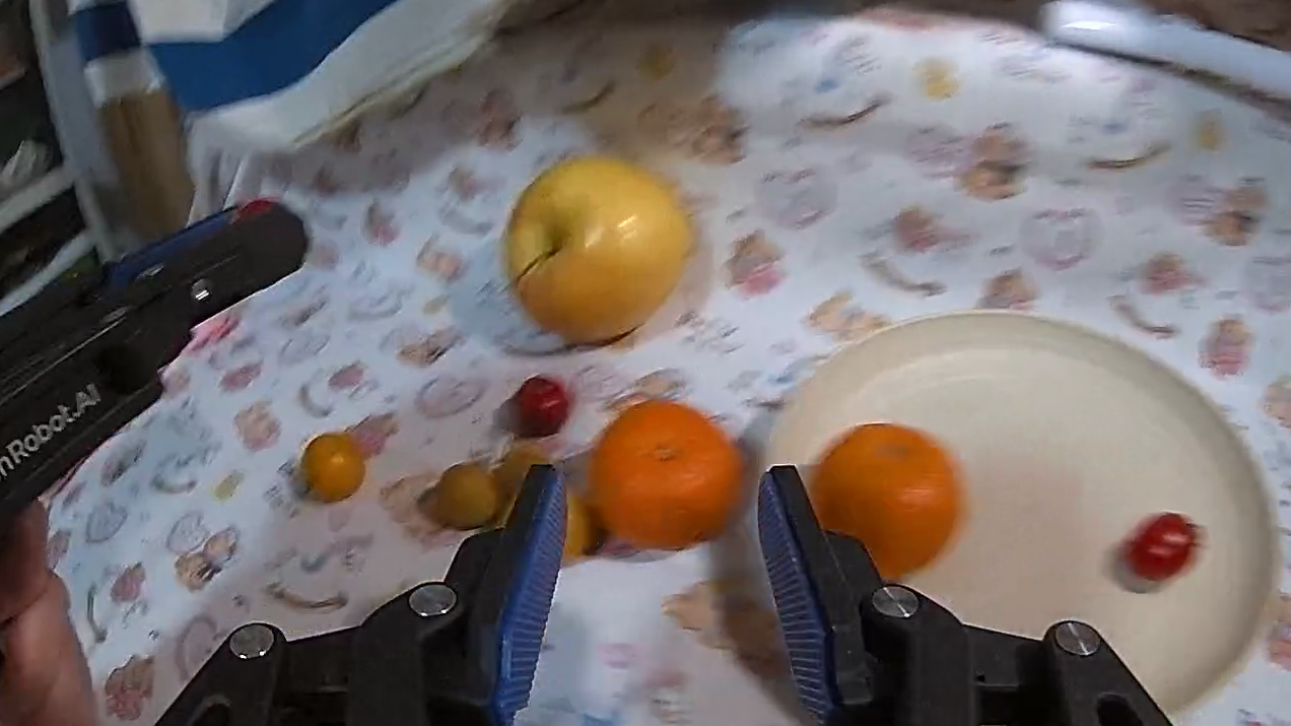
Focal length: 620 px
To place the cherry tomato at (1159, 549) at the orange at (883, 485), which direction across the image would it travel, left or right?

left

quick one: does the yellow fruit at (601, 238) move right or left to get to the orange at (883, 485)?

right

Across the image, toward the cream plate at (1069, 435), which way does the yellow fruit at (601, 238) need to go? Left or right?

right

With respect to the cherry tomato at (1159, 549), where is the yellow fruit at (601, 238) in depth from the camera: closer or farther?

farther

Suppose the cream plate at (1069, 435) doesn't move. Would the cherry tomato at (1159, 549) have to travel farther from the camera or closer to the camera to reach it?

farther

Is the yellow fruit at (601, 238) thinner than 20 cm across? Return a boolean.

true

